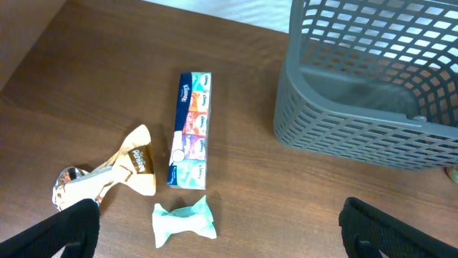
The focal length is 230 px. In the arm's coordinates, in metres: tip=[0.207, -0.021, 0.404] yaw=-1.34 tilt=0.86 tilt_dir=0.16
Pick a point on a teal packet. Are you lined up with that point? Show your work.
Teal packet: at (188, 218)
Going straight down, the gripper lands at: (212, 224)
Gap right in the image: about -0.045 m
Gap up in the image: about 0.009 m
Image right, in the arm's axes = (cos(yaw), sin(yaw)) = (cos(-1.34), sin(-1.34)) = (0.229, -0.973)
Image up, in the arm's axes = (-sin(yaw), cos(yaw)) = (0.973, 0.229)
Move = gap right * image right + gap up * image up = -0.045 * (0.229, -0.973) + 0.009 * (0.973, 0.229) = (-0.002, 0.046) m
Goal = tip + move = (0.207, -0.021) + (-0.002, 0.046) = (0.205, 0.025) m
Distance to move = sqrt((-0.002)^2 + 0.046^2) = 0.046 m
Lined up (within 0.02 m)? 0.046 >= 0.02, so no
